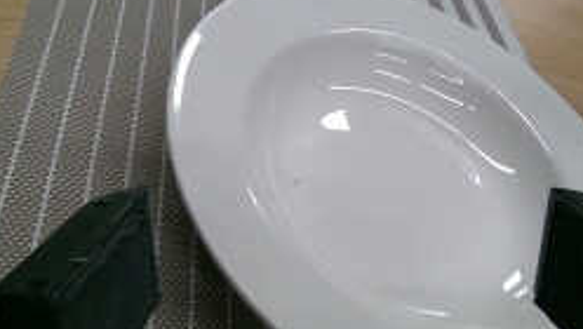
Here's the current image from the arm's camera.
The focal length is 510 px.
From the viewpoint of this photo, point (497, 179) is 246 millimetres away.
The segment joining point (217, 139) and point (560, 200) has a length of 113 millimetres.
Point (217, 139) lies at roughly 172 millimetres from the camera.
In camera coordinates, point (344, 327) has a depth of 145 millimetres.
From the camera, point (339, 309) is more distant than point (567, 283) by 69 millimetres.
The distance between the lens and point (431, 327) is 173 millimetres.
The depth of point (560, 200) is 84 millimetres.
